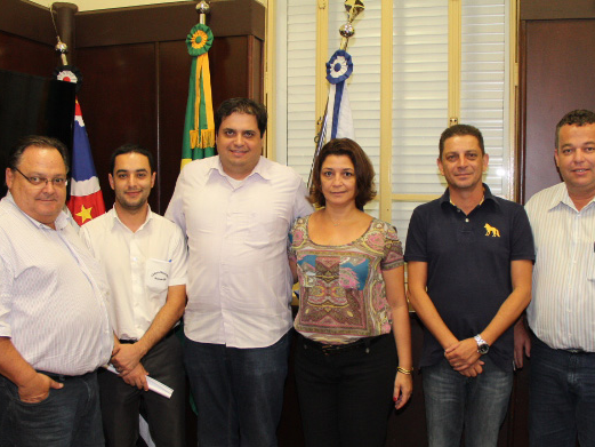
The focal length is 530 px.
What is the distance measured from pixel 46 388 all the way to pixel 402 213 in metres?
2.21

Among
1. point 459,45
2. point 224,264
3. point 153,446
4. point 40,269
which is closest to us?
point 40,269

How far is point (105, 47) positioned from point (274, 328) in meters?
2.29

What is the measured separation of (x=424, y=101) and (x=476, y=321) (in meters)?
1.73

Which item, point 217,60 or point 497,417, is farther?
point 217,60

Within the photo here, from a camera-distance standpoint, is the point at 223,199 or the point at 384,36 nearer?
the point at 223,199

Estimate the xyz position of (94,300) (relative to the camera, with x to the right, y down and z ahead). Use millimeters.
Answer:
(-688, 259, 1833)

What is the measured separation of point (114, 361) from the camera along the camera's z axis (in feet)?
6.65

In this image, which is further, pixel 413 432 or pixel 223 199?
pixel 413 432

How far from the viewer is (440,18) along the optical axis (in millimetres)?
3174

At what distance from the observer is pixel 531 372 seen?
204 centimetres

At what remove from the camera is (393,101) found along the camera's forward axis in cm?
325

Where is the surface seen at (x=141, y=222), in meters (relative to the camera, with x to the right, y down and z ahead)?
(-0.63, 0.00, 2.19)

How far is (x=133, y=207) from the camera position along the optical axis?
2.14m

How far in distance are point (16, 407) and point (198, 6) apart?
228 centimetres

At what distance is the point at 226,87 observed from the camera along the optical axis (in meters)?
3.14

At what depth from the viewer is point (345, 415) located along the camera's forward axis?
183 cm

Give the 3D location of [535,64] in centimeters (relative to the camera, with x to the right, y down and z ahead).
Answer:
(124, -83, 273)

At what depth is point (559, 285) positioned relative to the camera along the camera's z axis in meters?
1.90

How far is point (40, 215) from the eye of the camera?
1.76 m

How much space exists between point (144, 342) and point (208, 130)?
4.33 ft

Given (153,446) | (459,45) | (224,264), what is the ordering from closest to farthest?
(224,264) < (153,446) < (459,45)

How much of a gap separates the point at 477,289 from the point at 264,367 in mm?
845
